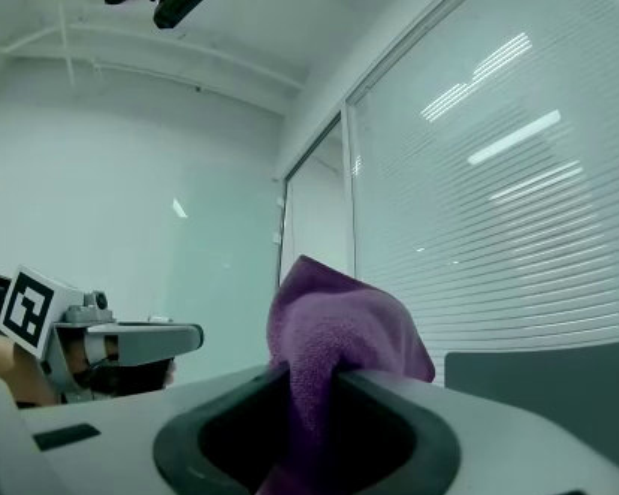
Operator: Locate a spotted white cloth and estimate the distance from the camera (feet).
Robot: not in the image
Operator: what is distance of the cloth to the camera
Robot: 0.3 feet
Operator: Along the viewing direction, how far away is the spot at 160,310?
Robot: 4.5 feet
